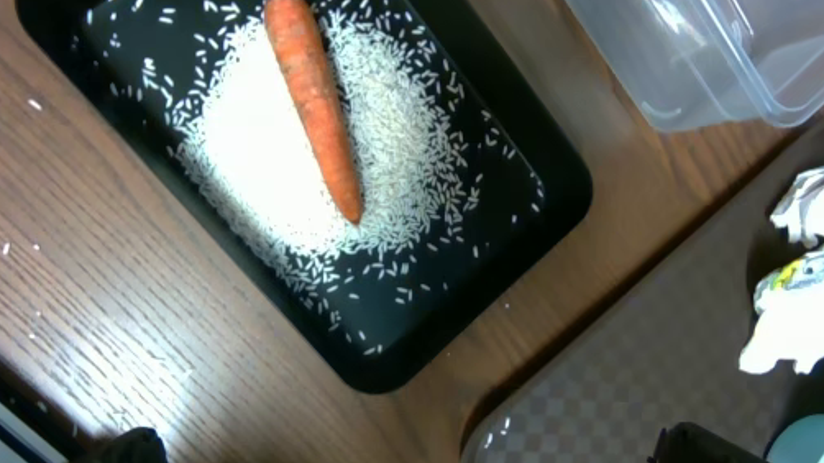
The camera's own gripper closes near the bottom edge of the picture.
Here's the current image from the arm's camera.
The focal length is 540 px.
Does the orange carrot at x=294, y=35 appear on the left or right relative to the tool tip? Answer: left
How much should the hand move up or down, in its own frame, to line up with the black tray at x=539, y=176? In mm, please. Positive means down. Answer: 27
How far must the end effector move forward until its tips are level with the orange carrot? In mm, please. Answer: 234
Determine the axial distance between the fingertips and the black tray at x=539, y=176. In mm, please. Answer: 264
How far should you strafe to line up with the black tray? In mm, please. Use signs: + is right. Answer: 83
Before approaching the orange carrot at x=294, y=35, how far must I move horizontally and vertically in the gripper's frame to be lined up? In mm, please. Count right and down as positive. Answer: (-61, -58)
